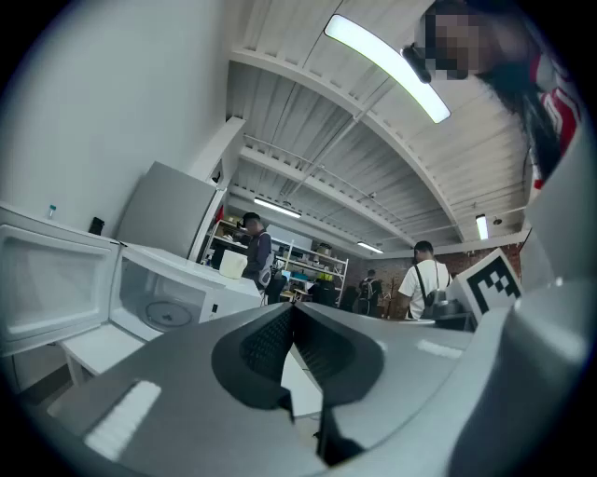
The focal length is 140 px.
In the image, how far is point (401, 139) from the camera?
132.9cm

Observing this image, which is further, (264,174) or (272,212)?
(272,212)

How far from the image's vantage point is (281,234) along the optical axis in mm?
4109

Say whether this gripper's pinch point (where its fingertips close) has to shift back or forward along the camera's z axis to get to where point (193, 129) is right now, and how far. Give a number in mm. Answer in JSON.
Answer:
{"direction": "forward", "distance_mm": 844}

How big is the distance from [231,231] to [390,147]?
374.6 cm

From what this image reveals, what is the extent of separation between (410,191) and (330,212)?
1947 millimetres

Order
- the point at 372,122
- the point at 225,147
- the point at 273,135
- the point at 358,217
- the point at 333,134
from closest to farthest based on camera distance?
the point at 372,122, the point at 225,147, the point at 333,134, the point at 273,135, the point at 358,217

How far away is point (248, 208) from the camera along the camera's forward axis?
3922 mm

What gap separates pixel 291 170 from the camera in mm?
2429

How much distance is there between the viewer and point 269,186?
3262 mm

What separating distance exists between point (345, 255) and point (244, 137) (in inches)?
165.08

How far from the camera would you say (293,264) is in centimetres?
371.6

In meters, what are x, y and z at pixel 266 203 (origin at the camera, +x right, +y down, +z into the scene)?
(-0.718, -0.770, 3.131)

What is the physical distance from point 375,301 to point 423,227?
2.305m

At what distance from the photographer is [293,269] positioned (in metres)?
3.847

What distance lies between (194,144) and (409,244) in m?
5.215

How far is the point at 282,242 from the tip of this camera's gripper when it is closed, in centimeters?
374.8

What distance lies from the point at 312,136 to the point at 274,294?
2.441 metres

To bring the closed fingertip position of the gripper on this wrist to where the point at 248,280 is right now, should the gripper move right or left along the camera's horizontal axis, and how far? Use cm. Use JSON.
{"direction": "left", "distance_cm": 19.6}

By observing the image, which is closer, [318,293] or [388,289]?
[318,293]

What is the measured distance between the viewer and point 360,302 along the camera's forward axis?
322.1 centimetres

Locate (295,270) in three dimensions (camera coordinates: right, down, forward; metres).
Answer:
(-0.071, 0.939, 3.862)

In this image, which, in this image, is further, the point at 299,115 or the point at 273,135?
the point at 273,135

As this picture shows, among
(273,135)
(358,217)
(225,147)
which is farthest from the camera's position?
(358,217)

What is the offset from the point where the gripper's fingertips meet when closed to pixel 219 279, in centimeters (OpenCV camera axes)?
(-22.1, 6.4, 23.8)

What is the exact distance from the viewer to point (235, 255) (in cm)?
44.3

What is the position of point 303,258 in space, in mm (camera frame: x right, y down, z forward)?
(161, 592, 3843)
